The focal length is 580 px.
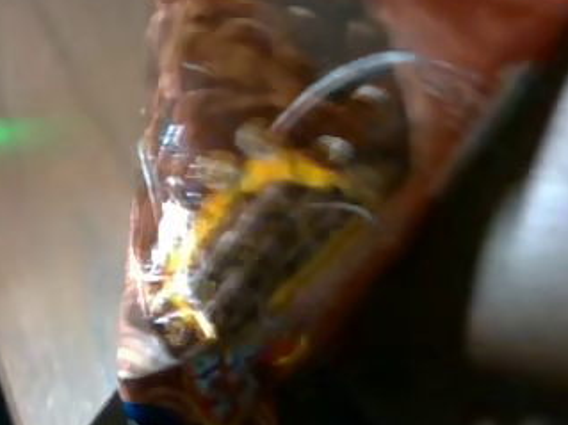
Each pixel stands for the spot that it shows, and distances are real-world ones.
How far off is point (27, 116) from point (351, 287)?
0.483 feet

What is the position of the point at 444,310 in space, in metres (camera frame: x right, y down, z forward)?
(0.022, 0.014, 0.085)

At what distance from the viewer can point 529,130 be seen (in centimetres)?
7.2

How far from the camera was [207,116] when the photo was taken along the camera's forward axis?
0.259ft

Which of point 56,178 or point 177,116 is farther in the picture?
point 56,178

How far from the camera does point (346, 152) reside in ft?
0.249

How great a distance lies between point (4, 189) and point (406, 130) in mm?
191

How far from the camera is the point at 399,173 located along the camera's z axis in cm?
7.7

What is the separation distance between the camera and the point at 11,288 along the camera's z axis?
0.238 m

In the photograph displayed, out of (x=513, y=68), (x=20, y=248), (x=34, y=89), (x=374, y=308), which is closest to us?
(x=513, y=68)

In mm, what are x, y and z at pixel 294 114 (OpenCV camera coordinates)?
(1, -13, 77)

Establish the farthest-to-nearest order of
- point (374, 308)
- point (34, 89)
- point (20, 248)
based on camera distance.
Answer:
point (20, 248), point (34, 89), point (374, 308)

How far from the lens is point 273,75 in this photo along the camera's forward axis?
0.079 m

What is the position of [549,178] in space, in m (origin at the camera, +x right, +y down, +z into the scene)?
(0.030, -0.004, 0.071)

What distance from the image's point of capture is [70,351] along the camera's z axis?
7.78 inches

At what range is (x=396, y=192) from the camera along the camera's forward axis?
0.253 feet

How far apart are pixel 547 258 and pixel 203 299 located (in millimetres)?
42

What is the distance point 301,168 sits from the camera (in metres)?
0.076

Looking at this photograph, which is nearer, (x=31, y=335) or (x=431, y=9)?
(x=431, y=9)

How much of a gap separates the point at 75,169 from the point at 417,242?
11.4 cm

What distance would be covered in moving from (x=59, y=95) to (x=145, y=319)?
10.7 centimetres

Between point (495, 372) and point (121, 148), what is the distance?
9.9 cm
